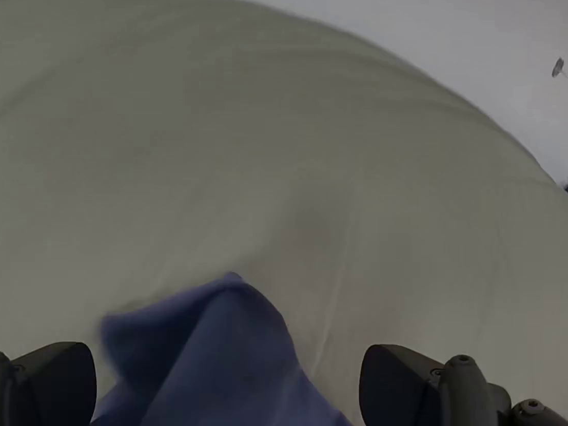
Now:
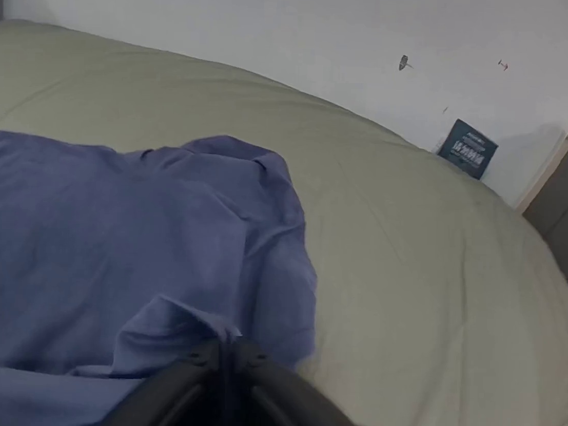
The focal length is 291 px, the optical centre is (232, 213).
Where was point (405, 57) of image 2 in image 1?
[560, 62]
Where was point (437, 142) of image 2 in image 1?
out of view
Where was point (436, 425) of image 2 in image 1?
out of view
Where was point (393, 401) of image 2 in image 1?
out of view
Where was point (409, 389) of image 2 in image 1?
out of view
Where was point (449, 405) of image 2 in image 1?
out of view
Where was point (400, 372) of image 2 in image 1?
out of view
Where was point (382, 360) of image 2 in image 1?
out of view
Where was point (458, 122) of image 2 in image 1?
out of view
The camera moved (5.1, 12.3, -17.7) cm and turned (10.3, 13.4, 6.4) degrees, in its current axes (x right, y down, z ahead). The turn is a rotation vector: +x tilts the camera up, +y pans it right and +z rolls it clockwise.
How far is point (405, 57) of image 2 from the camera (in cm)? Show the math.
In image 1: (560, 62)
Lens distortion: too large to triangulate
Estimated depth ≈ 61.1 cm
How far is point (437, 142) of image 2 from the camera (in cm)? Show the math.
In image 1: out of view, so can't triangulate
Estimated depth ≈ 70.5 cm
